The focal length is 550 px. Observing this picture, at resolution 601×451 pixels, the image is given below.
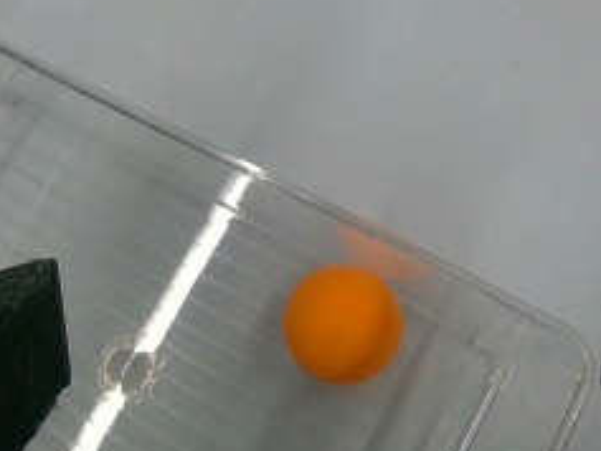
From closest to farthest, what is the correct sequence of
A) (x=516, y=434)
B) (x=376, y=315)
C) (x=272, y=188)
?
(x=376, y=315) → (x=516, y=434) → (x=272, y=188)

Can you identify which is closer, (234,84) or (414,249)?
(414,249)

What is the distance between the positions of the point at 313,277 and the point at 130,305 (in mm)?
86

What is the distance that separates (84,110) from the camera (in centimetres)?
24.4

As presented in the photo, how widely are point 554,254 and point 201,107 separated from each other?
0.153 meters

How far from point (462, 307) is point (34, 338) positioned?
16.3 cm

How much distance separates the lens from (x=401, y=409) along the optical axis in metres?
0.200

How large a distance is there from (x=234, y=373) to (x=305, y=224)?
65 mm

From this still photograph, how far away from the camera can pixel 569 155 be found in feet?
0.699

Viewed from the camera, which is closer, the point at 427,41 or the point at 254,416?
the point at 254,416

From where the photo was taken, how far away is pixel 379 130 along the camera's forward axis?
22.5 cm

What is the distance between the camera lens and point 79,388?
0.216 m

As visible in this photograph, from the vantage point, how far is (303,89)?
0.233 m

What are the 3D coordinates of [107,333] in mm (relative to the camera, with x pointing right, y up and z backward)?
(-78, -44, -220)

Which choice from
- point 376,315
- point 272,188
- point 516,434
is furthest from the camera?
point 272,188

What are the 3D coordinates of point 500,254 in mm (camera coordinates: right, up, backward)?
(75, -11, -208)

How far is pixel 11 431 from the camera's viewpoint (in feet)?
0.229

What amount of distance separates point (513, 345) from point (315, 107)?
121 millimetres

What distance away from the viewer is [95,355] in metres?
0.218

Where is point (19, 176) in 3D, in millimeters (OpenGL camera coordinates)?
(-125, 22, -241)

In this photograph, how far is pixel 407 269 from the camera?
0.211 m

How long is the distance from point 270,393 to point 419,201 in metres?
0.094

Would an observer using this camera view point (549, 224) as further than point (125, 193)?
No
